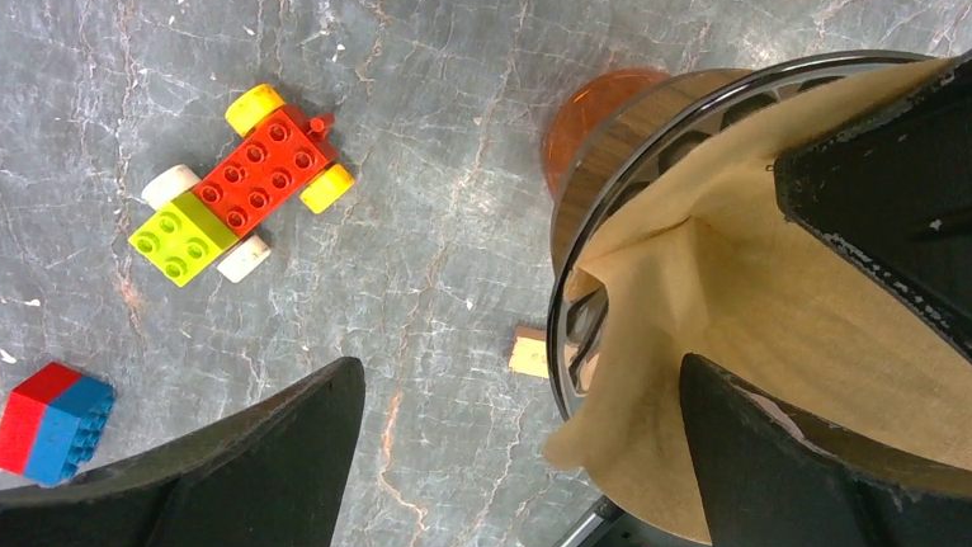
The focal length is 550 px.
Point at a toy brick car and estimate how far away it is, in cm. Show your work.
Position in the image: (213, 207)
Opposite edges: (161, 269), (323, 114)
Size in the image = sqrt((323 - 161)^2 + (269 - 114)^2) = 224 px
True size: about 10.7 cm
Distance from the camera = focal length * true size / size in the image = 550 * 10.7 / 224 = 26.3 cm
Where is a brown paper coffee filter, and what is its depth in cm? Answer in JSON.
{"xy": [729, 288], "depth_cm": 15.0}
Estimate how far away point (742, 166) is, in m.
0.122
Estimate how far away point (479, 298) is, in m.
0.328
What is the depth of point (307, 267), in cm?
31.7
